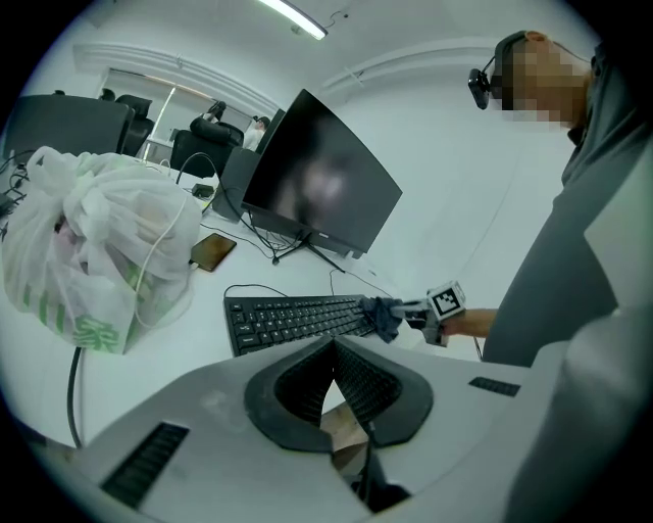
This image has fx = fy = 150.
closer to camera: the surface at (291, 164) or the surface at (342, 225)? surface at (291, 164)
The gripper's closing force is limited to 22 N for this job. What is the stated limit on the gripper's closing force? 22 N
Does the keyboard at (291, 320) or the surface at (363, 232) sit farther from the camera? surface at (363, 232)
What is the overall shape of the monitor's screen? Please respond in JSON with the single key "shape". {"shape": "rectangular"}
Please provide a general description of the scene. The photo shows a white desk in an office, viewed through a wide-angle lens, with computer equipment, a filled plastic bag and a phone on it. A person wearing a head-mounted device stands on the right, holding a device that bears a black-and-white square marker. Black office chairs are visible in the background.
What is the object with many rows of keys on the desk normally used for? Typing on a computer
